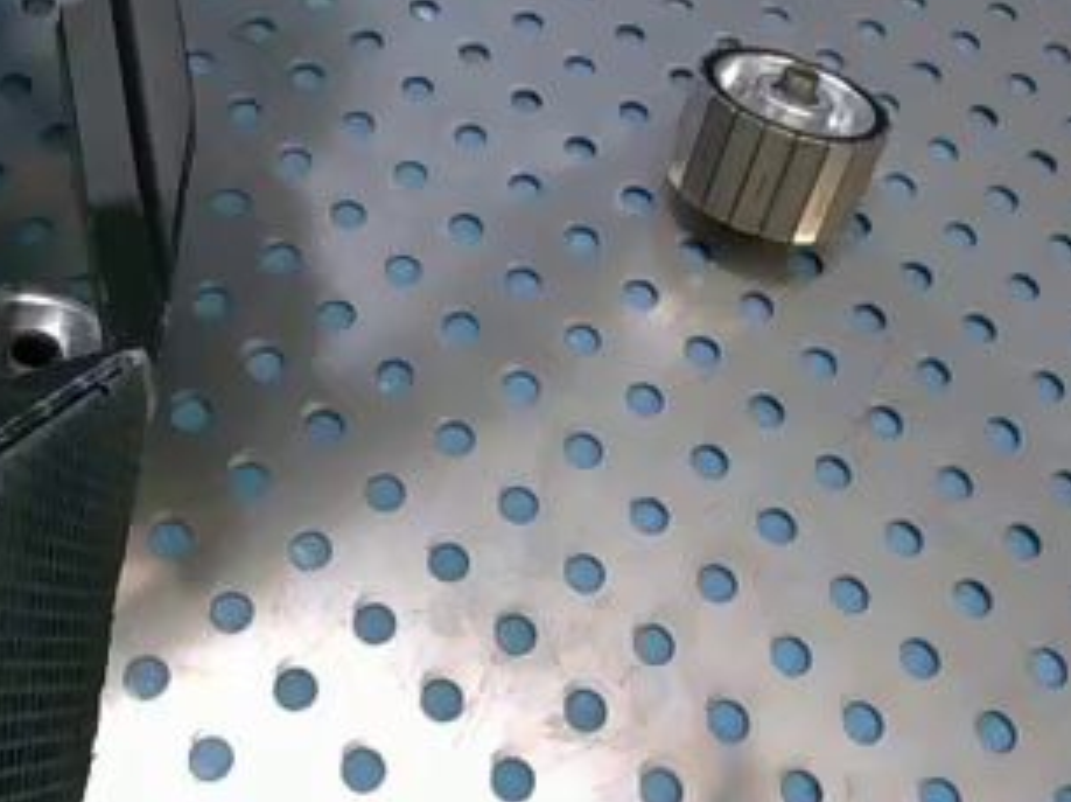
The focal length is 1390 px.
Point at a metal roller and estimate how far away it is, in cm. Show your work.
Pixel: (778, 141)
Endpoints: (684, 112), (868, 181)
Size in the image = √((868 − 684)² + (181 − 112)²) = 197 px
Physical size ≈ 3.4 cm
Depth = focal length × physical size ÷ size in the image = 1390 × 3.4 ÷ 197 = 24.0 cm
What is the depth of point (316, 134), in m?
0.257
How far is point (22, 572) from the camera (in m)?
0.077
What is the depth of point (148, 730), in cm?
19.2
